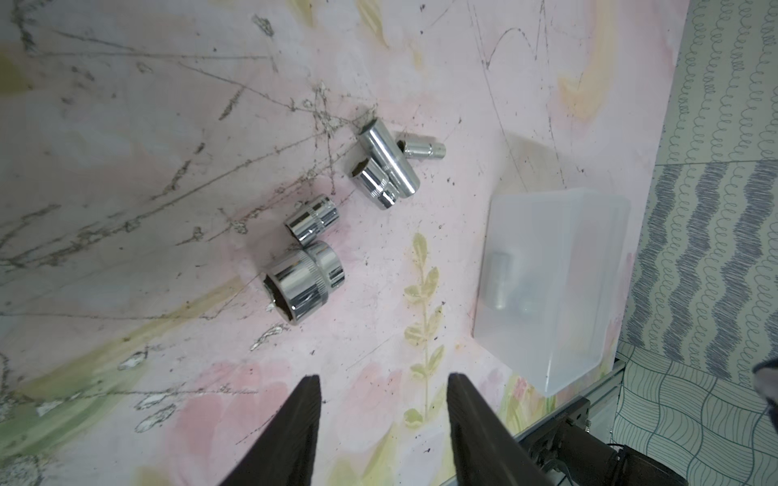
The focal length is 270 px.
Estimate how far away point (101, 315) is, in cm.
11.2
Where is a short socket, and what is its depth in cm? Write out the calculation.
Pixel: (371, 179)
Edges: (358, 164), (393, 205)
Span in pixels = sqrt((393 - 358)^2 + (205 - 164)^2) = 54 px
Real span ≈ 3.1 cm
Distance = focal length * real span / span in pixels = 270 * 3.1 / 54 = 15.5 cm
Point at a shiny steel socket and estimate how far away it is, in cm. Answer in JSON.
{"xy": [301, 279], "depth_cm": 12.7}
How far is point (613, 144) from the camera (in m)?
0.38
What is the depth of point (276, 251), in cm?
14.8
